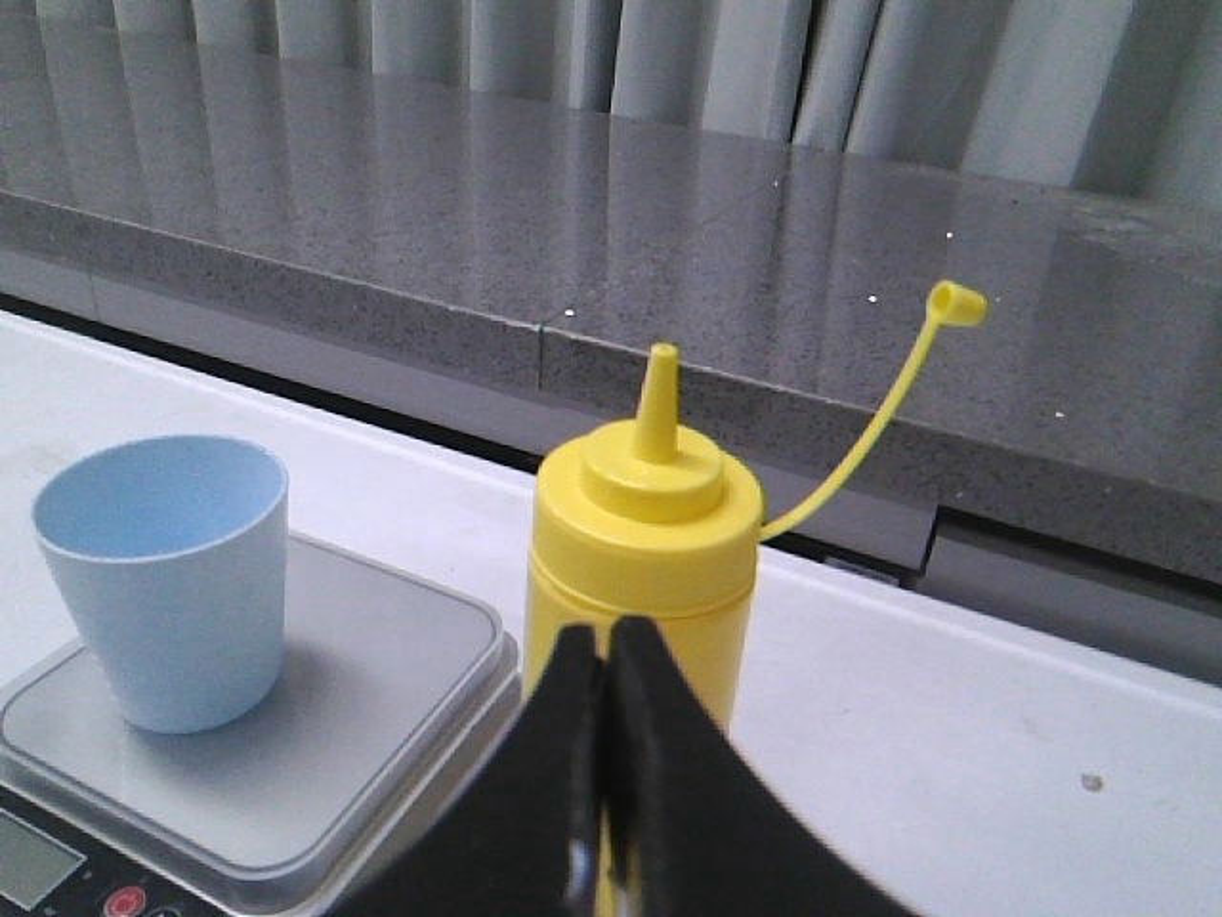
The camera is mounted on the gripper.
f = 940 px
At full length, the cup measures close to 10.1 cm.
